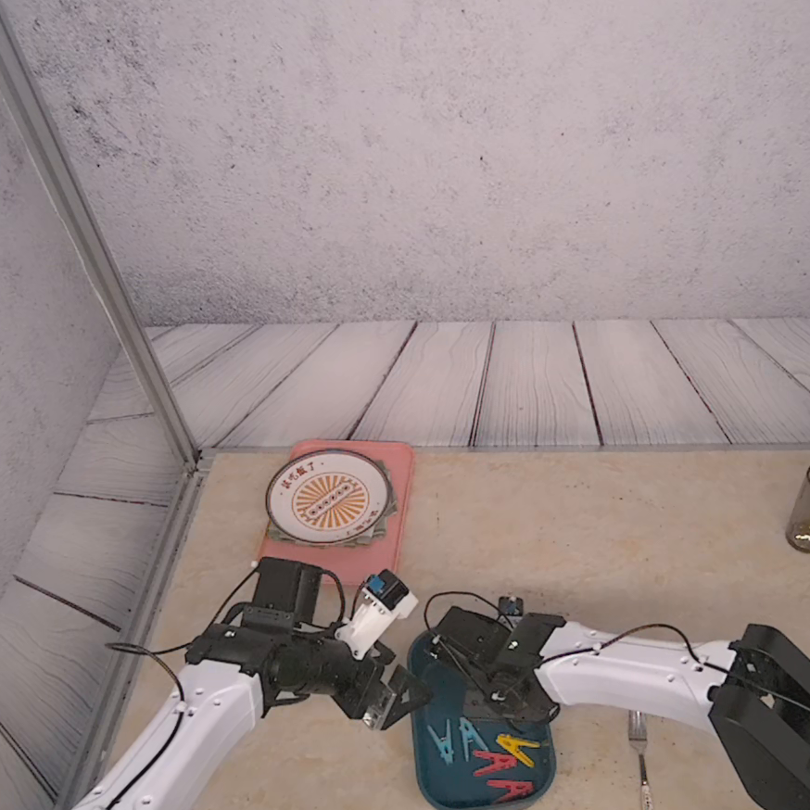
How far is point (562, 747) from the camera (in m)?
0.902
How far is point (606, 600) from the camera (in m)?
1.037
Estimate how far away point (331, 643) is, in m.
0.733
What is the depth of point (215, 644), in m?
0.599
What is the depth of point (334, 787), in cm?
86.7
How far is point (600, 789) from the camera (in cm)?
86.3
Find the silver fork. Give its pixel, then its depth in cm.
(639, 736), 90.5 cm
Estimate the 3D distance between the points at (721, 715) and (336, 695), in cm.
39.4
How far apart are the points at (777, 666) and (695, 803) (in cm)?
41.7
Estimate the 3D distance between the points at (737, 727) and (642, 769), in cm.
38.1
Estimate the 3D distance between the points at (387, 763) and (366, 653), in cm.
23.3
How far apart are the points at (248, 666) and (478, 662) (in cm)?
23.4
